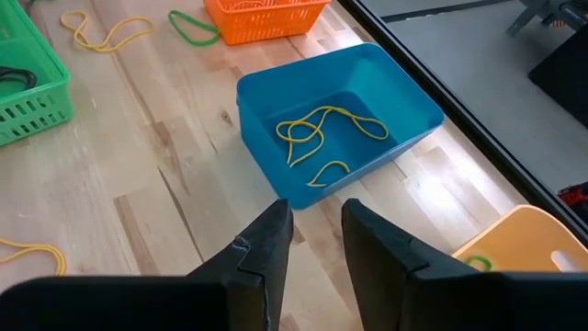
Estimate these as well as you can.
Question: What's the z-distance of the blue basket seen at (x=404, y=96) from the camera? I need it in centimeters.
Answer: 33.3

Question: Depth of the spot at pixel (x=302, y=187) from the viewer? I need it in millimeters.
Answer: 231

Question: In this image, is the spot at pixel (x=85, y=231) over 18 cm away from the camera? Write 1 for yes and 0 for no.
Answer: 1

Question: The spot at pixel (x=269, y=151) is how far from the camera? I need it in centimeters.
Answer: 25.4

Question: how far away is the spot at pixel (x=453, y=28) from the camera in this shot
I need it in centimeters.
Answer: 224.6

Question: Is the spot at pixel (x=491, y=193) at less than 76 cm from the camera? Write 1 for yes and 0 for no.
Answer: 1

